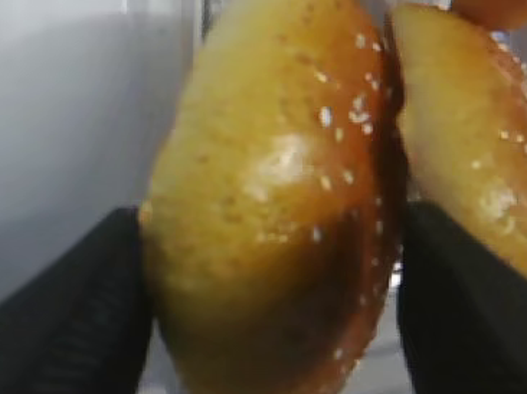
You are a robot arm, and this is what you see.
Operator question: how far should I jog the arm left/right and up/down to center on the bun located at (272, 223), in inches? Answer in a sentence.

To center the bun located at (272, 223) on the tool axis, the gripper moves 0.0 inches to the left and 0.6 inches up.

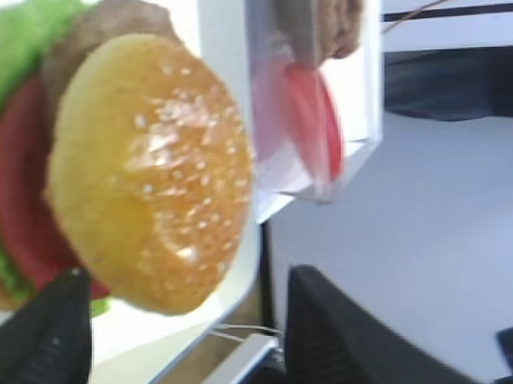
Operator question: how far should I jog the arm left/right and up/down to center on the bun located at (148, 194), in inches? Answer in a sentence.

To center the bun located at (148, 194) on the tool axis, the gripper moves 0.4 inches to the left and 0.6 inches up.

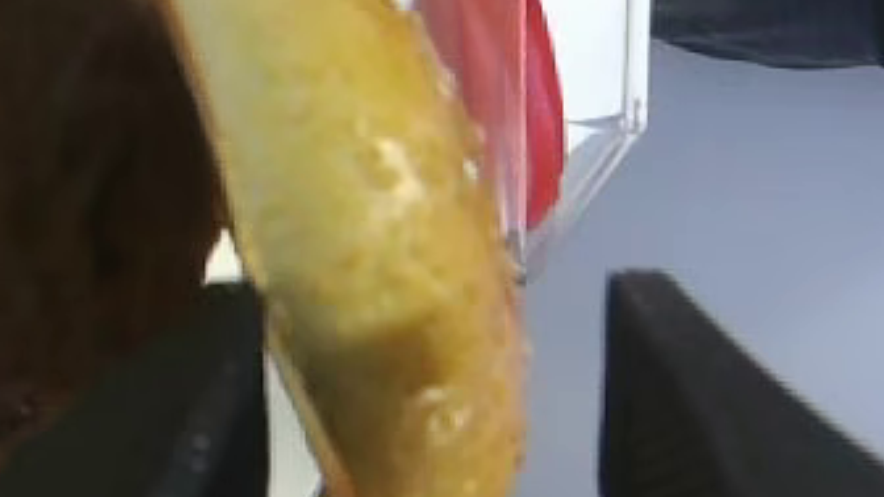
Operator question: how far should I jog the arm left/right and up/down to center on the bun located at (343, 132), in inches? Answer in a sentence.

To center the bun located at (343, 132) on the tool axis, the gripper moves 0.3 inches to the left and 1.0 inches up.

